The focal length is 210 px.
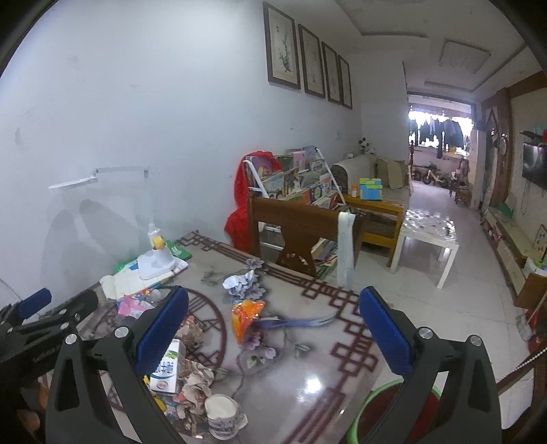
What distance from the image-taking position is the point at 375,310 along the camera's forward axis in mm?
93

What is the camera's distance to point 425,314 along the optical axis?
1177 mm

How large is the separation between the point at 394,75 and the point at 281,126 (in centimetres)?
248.6

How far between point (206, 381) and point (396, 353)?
0.374 meters

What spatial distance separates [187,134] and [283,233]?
0.647 m

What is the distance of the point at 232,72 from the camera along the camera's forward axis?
3.029ft

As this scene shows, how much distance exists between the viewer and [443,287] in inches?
53.51

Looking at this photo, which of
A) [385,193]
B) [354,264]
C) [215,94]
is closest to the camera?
[354,264]

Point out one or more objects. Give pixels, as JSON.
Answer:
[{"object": "paper cup", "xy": [222, 415]}, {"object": "green basin", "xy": [373, 410]}]

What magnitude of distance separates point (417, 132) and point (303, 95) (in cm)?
456.7

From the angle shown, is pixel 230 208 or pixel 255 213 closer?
pixel 255 213

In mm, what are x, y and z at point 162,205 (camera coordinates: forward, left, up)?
(840, 491, 113)

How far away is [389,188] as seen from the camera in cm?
273.6

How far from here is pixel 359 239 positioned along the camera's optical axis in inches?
20.82

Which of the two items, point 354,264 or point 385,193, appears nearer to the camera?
point 354,264

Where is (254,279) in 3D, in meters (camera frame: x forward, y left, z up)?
(0.624, 0.059, -0.147)

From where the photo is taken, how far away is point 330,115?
199.5cm

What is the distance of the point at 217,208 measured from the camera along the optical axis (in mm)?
1106
